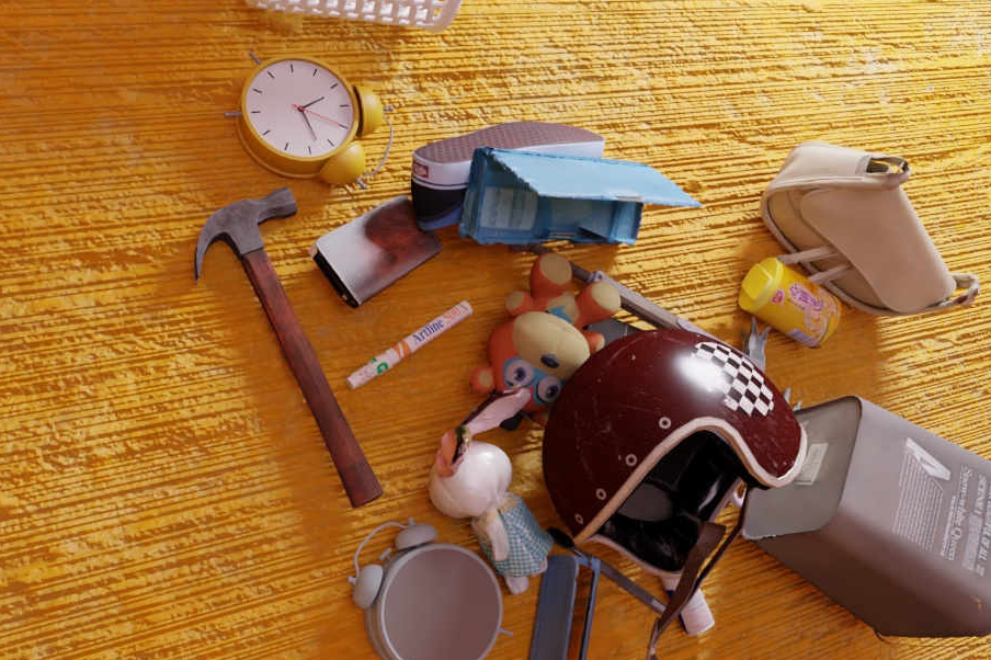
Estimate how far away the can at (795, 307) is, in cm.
114.5
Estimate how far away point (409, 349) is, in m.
0.97
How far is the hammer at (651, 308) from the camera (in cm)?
106.5
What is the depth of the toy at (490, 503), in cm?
94.5
